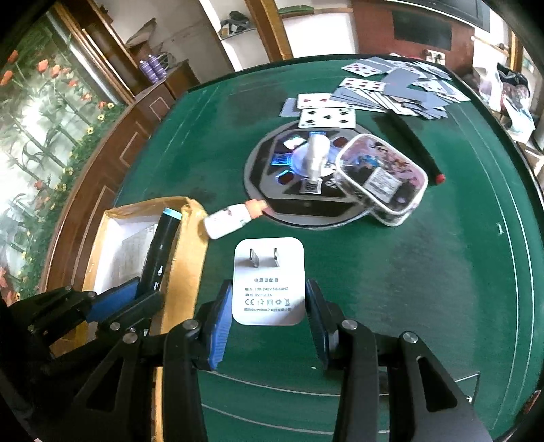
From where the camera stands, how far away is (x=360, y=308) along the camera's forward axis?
16.6cm

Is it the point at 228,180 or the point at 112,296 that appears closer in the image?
the point at 112,296

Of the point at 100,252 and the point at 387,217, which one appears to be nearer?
the point at 387,217

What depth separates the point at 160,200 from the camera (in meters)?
0.243

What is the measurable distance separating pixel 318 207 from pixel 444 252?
147mm

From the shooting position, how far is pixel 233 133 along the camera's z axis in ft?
1.091

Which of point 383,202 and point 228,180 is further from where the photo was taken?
point 228,180

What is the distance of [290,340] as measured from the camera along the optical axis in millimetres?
171

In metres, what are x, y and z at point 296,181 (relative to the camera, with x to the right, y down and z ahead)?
(0.031, -0.058, 0.245)

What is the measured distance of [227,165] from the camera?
296mm

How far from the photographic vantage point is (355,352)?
0.061m

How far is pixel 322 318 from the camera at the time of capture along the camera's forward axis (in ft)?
0.271

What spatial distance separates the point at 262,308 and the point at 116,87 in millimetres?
1475

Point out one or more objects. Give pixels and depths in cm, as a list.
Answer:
- white charger (269, 282): 10.9 cm

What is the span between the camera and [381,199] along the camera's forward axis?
177 millimetres

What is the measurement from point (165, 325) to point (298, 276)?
143 mm

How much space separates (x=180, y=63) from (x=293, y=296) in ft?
5.915

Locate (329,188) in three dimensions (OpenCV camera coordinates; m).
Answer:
(0.067, -0.047, 0.227)
